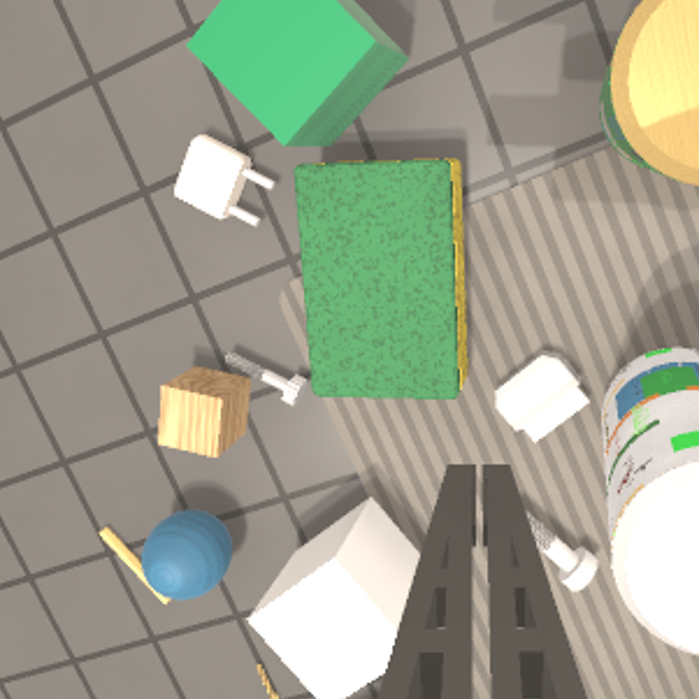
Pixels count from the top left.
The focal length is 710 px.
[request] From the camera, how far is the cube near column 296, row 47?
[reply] about 26.3 centimeters
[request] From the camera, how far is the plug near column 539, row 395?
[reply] about 31.3 centimeters
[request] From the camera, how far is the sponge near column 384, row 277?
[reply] about 30.0 centimeters
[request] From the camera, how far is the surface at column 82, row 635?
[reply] about 45.2 centimeters
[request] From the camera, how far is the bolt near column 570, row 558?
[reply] about 32.7 centimeters
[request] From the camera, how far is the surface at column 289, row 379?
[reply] about 36.4 centimeters
